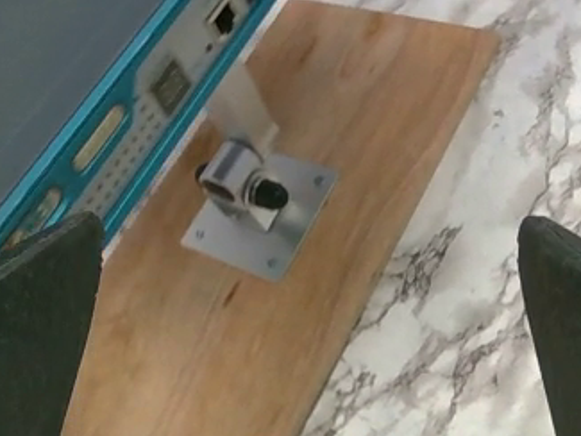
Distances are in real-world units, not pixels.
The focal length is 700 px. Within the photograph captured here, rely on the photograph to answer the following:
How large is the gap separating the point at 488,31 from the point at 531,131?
10.6 centimetres

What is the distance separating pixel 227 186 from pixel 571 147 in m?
0.255

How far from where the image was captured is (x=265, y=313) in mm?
519

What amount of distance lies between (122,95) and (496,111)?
38.8cm

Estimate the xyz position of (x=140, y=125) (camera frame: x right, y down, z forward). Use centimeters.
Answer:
(-5.2, -3.2, 24.4)

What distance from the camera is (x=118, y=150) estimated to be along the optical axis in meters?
0.236

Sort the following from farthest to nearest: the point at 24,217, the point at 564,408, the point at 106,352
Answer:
the point at 106,352 > the point at 24,217 > the point at 564,408

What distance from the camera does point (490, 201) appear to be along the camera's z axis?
50.9 cm

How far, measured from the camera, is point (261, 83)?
2.095 feet

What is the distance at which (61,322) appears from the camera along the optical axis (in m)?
0.134

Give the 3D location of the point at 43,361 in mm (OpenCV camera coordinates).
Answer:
(-42, 24, 126)

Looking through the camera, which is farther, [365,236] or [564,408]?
[365,236]

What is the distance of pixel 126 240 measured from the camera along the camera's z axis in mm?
605

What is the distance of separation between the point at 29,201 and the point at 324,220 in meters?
0.344

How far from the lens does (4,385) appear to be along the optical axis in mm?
113

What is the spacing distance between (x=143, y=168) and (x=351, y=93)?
1.208 ft

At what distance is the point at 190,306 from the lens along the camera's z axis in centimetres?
54.6

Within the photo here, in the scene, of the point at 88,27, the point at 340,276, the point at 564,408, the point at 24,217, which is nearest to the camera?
the point at 564,408

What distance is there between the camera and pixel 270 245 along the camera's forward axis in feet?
1.781

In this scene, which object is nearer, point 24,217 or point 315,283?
point 24,217

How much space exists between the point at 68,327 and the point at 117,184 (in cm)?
10.9

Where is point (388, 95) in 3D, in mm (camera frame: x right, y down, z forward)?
(82, -103, 576)

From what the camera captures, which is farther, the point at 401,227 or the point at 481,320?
the point at 401,227
